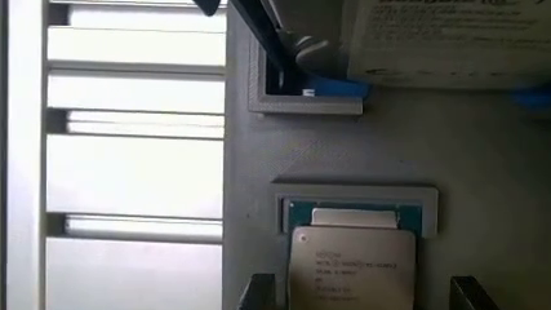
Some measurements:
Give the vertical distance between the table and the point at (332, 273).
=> It's 1.6 cm up.
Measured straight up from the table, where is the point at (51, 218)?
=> It's 0.0 cm up.
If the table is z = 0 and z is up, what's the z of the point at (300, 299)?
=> It's 1.6 cm up.
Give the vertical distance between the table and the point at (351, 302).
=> It's 1.6 cm up.
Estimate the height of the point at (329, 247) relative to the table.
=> Its height is 1.5 cm.
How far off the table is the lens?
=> It's 18.4 cm up.
